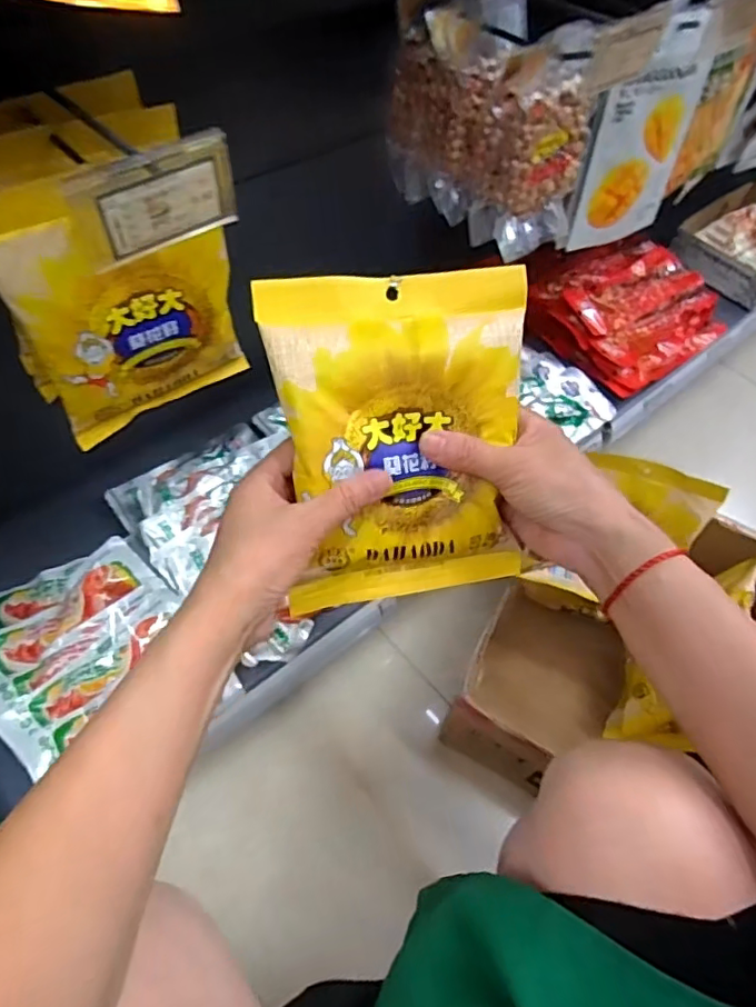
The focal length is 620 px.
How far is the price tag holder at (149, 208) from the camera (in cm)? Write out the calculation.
Opposite edges: (72, 219), (231, 166)
Actual size ≈ 8.2 cm
Apparent size = √((231 − 72)² + (219 − 166)²) = 168 px
Depth = focal length × actual size / apparent size = 620 × 8.2 / 168 = 30.3 cm
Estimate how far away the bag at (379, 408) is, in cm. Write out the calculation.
Opposite edges: (388, 278), (388, 597)
Actual size ≈ 19.0 cm
Apparent size = 597 − 278 = 319 px
Depth = focal length × actual size / apparent size = 620 × 19.0 / 319 = 36.9 cm
